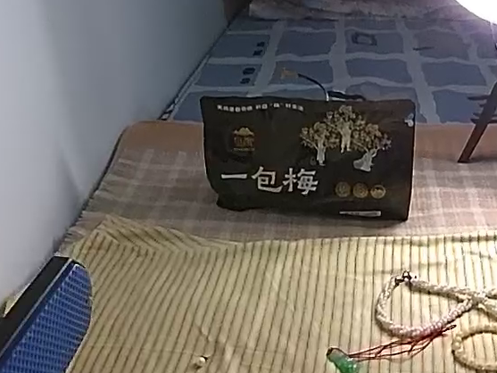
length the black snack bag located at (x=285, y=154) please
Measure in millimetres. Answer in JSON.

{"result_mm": 235}

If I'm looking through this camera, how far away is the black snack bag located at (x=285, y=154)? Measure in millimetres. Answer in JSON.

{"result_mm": 613}

